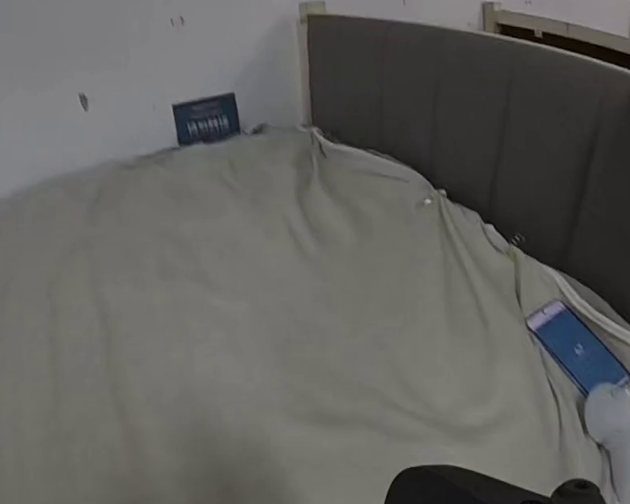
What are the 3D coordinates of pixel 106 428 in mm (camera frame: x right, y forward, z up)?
(-204, 414, -188)

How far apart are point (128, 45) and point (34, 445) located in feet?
3.09

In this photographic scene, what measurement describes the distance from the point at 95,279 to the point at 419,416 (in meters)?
0.48

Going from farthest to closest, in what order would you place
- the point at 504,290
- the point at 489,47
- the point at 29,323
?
the point at 489,47 → the point at 504,290 → the point at 29,323

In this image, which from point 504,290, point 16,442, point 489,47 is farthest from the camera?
point 489,47

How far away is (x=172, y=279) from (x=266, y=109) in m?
0.76

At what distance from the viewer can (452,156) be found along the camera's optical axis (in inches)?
31.13

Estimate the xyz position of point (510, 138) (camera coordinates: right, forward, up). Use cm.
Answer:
(30.9, 67.0, 16.5)

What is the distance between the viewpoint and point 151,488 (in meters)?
0.37

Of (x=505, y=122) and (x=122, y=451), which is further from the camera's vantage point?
(x=505, y=122)

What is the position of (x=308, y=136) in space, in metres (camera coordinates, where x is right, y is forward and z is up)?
(-0.007, 1.078, 0.270)

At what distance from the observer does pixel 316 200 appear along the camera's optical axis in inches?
32.30

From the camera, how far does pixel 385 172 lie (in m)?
0.87

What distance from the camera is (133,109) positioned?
104.7 cm

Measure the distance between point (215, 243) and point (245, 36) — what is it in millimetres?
690

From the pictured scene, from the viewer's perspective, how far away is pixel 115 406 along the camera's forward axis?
439 mm

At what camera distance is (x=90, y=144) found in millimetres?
1024

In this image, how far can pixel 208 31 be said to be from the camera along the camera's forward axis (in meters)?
1.06

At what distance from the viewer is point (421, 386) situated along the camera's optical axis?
0.50 meters

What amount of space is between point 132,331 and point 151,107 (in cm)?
73.3

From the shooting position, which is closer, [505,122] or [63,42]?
[505,122]

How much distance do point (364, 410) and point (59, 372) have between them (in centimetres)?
35.2

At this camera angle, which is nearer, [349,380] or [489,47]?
[349,380]
